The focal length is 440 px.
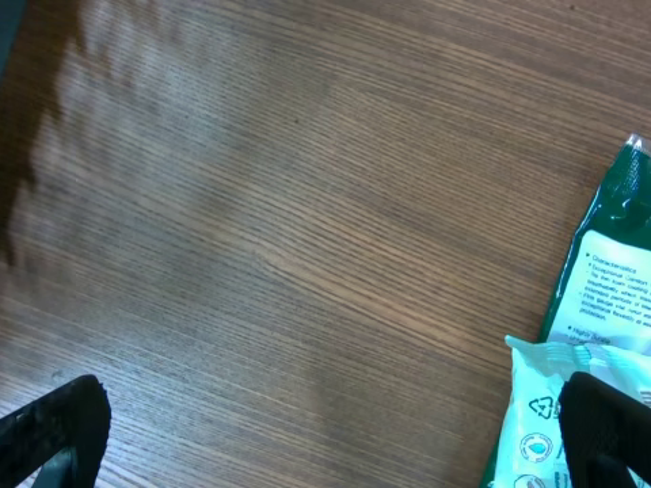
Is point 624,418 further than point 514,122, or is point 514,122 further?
point 514,122

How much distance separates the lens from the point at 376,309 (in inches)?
8.41

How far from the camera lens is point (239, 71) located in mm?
216

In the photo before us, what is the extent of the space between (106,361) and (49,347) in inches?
1.20

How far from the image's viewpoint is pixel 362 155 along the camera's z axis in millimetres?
213

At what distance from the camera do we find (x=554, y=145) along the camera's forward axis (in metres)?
0.206

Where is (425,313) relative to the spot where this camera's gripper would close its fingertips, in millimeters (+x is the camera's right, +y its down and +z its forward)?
(47, 0, 117)

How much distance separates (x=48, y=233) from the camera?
0.225m

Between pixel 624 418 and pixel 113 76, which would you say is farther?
pixel 113 76

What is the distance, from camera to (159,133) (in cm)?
21.9

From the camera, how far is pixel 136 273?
0.222 m

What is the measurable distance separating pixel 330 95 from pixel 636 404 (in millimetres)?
177

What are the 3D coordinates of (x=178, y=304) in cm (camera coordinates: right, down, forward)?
(-7.3, 3.0, 22.1)

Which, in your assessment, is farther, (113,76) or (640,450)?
(113,76)

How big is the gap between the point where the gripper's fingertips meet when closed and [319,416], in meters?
0.132

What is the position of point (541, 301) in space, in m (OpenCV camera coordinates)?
(0.104, 0.028, 0.208)

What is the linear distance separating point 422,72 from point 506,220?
82 mm

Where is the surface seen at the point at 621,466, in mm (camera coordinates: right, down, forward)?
(54, 41, 78)

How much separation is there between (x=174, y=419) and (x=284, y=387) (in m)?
0.058

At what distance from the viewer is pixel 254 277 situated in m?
0.218

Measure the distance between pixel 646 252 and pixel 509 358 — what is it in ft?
0.260

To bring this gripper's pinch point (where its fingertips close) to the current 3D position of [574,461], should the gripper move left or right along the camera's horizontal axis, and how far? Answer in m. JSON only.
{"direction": "right", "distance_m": 0.050}

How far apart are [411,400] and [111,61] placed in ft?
0.733

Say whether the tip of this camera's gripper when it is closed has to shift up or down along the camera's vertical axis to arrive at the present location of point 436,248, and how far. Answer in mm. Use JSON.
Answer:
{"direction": "up", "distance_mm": 32}

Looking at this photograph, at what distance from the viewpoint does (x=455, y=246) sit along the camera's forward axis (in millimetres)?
210
